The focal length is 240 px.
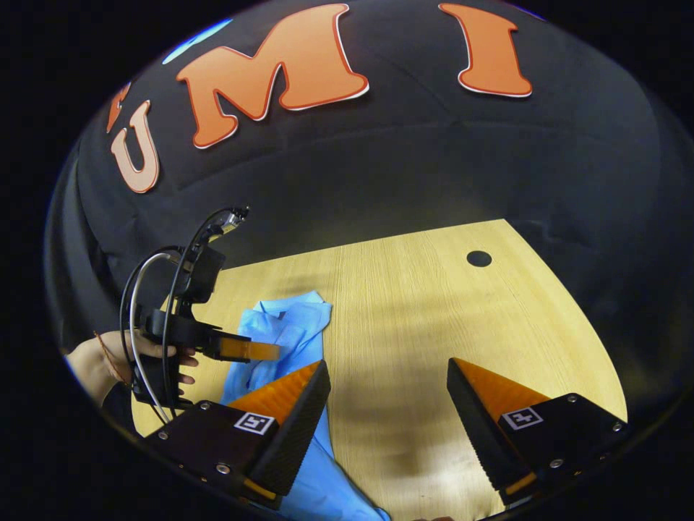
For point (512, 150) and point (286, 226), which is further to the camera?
point (286, 226)

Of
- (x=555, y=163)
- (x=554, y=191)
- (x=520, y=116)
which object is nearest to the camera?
(x=520, y=116)

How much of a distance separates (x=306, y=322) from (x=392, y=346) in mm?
161

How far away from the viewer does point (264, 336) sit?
1.292 feet

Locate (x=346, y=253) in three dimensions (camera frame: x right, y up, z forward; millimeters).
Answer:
(-1, 20, 583)

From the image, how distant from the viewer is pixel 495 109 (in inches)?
10.97

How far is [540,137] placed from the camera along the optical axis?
11.55 inches

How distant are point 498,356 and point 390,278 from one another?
0.892ft

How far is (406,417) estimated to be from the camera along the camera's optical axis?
225 millimetres

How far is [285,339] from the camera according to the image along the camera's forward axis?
374mm

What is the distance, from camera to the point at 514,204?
0.455 meters

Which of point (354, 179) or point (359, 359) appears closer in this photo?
point (359, 359)

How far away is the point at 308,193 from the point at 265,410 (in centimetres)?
47.2

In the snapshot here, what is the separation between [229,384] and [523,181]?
77.6cm

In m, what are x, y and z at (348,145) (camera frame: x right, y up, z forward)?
(-0.004, 0.246, 0.391)

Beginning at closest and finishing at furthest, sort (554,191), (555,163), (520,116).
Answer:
(520,116)
(555,163)
(554,191)

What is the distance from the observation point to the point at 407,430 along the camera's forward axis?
208 mm

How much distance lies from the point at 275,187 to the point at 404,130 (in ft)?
0.973

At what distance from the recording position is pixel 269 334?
0.394 metres

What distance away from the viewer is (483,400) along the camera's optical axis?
0.078 meters

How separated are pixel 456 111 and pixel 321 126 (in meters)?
0.250

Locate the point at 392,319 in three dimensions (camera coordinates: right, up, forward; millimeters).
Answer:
(75, -113, 374)
